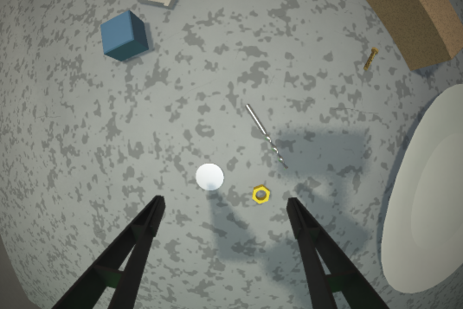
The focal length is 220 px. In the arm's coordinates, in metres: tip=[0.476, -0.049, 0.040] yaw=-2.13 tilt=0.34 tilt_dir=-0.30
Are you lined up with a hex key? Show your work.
Hex key: at (159, 1)
Where the gripper would land: (233, 174)
Error right in the image ≈ -0.065 m
Error up in the image ≈ 0.149 m
Image right, in the arm's axes = (cos(yaw), sin(yaw)) = (cos(-2.13), sin(-2.13)) = (-0.531, -0.848)
Image up, in the arm's axes = (-sin(yaw), cos(yaw)) = (0.848, -0.531)
Move = error right × image right + error up × image up = -0.065 × (-0.531, -0.848) + 0.149 × (0.848, -0.531) = (0.161, -0.024) m
New position = tip + move = (0.476, -0.049) + (0.161, -0.024) = (0.637, -0.073) m
Distance to move = √(0.161² + (-0.024)²) = 0.163 m
Lined up (within 0.02 m)? 0.163 ≥ 0.02, so no
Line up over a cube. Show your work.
Cube: at (124, 36)
Where the gripper would land: (233, 174)
Error right in the image ≈ -0.083 m
Error up in the image ≈ 0.108 m
Image right, in the arm's axes = (cos(yaw), sin(yaw)) = (cos(-2.13), sin(-2.13)) = (-0.531, -0.848)
Image up, in the arm's axes = (-sin(yaw), cos(yaw)) = (0.848, -0.531)
Move = error right × image right + error up × image up = -0.083 × (-0.531, -0.848) + 0.108 × (0.848, -0.531) = (0.136, 0.013) m
New position = tip + move = (0.476, -0.049) + (0.136, 0.013) = (0.612, -0.036) m
Distance to move = √(0.136² + 0.013²) = 0.137 m
Lined up to begin with (within 0.02 m)? 0.137 ≥ 0.02, so no
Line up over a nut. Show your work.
Nut: at (264, 197)
Where the gripper would land: (233, 174)
Error right in the image ≈ 0.026 m
Error up in the image ≈ -0.018 m
Image right, in the arm's axes = (cos(yaw), sin(yaw)) = (cos(-2.13), sin(-2.13)) = (-0.531, -0.848)
Image up, in the arm's axes = (-sin(yaw), cos(yaw)) = (0.848, -0.531)
Move = error right × image right + error up × image up = 0.026 × (-0.531, -0.848) + (-0.018) × (0.848, -0.531) = (-0.029, -0.012) m
New position = tip + move = (0.476, -0.049) + (-0.029, -0.012) = (0.447, -0.061) m
Distance to move = √((-0.029)² + (-0.012)²) = 0.031 m
Lined up to begin with (within 0.02 m)? 0.031 ≥ 0.02, so no
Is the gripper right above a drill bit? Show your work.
Drill bit: at (265, 133)
Where the gripper would land: (233, 174)
Error right in the image ≈ 0.024 m
Error up in the image ≈ 0.034 m
Image right, in the arm's axes = (cos(yaw), sin(yaw)) = (cos(-2.13), sin(-2.13)) = (-0.531, -0.848)
Image up, in the arm's axes = (-sin(yaw), cos(yaw)) = (0.848, -0.531)
Move = error right × image right + error up × image up = 0.024 × (-0.531, -0.848) + 0.034 × (0.848, -0.531) = (0.016, -0.038) m
New position = tip + move = (0.476, -0.049) + (0.016, -0.038) = (0.492, -0.087) m
Distance to move = √(0.016² + (-0.038)²) = 0.041 m
Lined up (within 0.02 m)? 0.041 ≥ 0.02, so no
